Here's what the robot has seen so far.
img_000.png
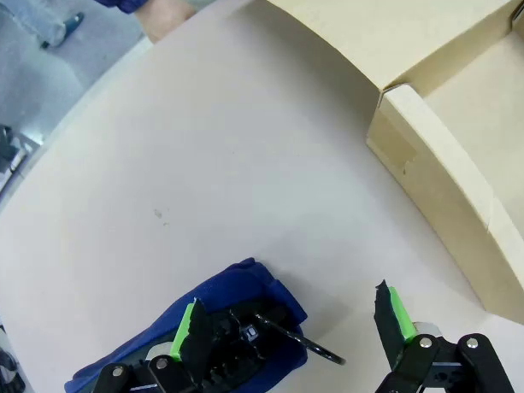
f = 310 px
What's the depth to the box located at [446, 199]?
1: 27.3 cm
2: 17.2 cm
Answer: 2
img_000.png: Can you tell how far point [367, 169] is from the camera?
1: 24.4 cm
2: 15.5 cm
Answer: 1
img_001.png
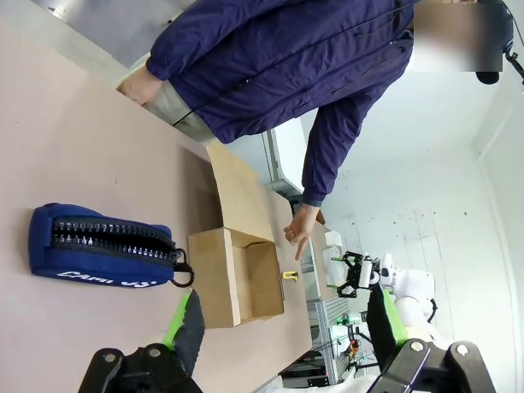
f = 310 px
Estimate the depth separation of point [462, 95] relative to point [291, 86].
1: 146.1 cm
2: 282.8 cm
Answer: 1
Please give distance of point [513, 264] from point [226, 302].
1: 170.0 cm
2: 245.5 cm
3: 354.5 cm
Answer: 3
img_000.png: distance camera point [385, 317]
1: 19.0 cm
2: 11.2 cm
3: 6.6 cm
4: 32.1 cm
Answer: 2
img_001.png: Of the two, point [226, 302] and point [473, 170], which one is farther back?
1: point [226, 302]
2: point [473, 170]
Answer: 2
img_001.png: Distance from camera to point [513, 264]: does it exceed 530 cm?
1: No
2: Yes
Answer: 1
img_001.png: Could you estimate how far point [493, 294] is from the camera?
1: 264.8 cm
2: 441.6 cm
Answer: 1
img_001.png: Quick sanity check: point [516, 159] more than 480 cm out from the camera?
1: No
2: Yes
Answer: 1
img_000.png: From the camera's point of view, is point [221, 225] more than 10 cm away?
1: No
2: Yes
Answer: 2
